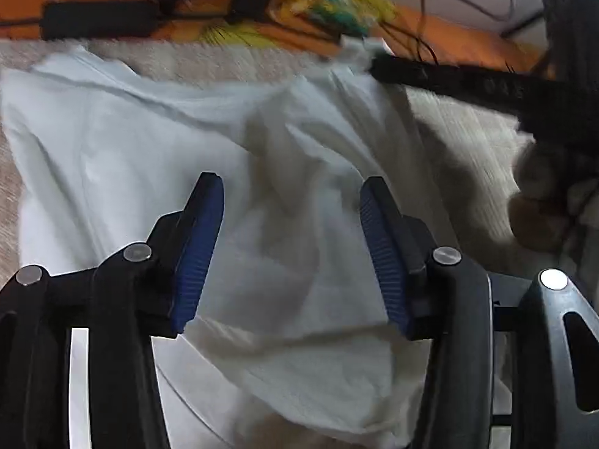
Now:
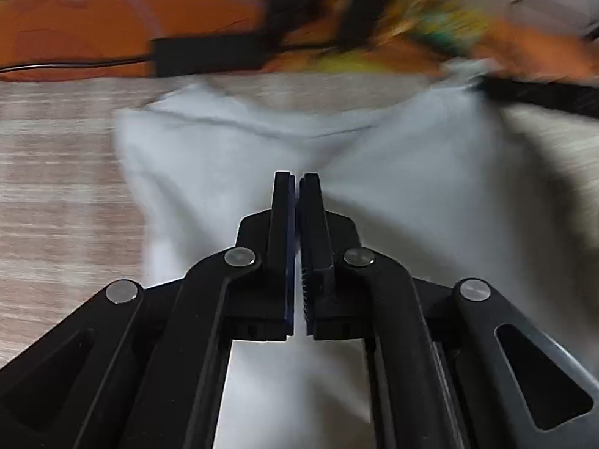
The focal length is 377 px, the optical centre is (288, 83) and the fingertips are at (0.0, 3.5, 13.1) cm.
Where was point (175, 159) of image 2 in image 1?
[52, 122]
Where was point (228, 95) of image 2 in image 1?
[111, 61]
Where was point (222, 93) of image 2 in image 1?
[106, 58]
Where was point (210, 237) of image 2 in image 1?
[83, 202]
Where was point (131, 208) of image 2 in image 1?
[11, 168]
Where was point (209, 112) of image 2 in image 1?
[91, 77]
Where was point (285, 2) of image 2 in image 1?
out of view
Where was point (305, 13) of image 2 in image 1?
out of view
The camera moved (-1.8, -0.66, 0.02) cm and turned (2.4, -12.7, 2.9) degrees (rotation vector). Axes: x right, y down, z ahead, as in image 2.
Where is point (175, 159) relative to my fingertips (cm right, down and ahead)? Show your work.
Same point in image 1: (52, 122)
Lens distortion: too large to triangulate
Estimated depth ≈ 15.7 cm
Right of the camera ≈ -5.0 cm
Down from the camera ≈ 3.3 cm
From the fingertips = (right, down, depth) − fingertips = (-5.0, 3.3, 15.7) − (0.0, 3.5, 13.1) = (-5.0, -0.2, 2.6) cm
Between the fingers? no
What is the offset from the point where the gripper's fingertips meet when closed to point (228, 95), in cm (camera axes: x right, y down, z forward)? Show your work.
Same point in image 1: (111, 61)
Lens distortion: too large to triangulate
Estimated depth ≈ 19.6 cm
Right of the camera = (x − centre x) × depth ÷ focal length = (228 − 288) × 19.6 ÷ 377 = -3.1 cm
Down from the camera = (y − centre y) × depth ÷ focal length = (95 − 83) × 19.6 ÷ 377 = 0.6 cm
From the fingertips = (right, down, depth) − fingertips = (-3.1, 0.6, 19.6) − (0.0, 3.5, 13.1) = (-3.1, -2.9, 6.5) cm
Between the fingers? no
